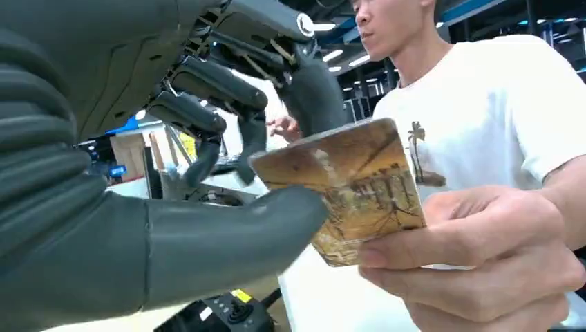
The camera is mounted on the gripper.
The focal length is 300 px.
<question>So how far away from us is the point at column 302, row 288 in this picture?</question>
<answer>294 millimetres</answer>
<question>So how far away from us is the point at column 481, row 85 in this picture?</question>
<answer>487 millimetres</answer>
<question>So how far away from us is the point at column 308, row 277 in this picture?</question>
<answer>301 millimetres</answer>
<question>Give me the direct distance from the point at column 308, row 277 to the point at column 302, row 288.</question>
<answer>13 millimetres</answer>
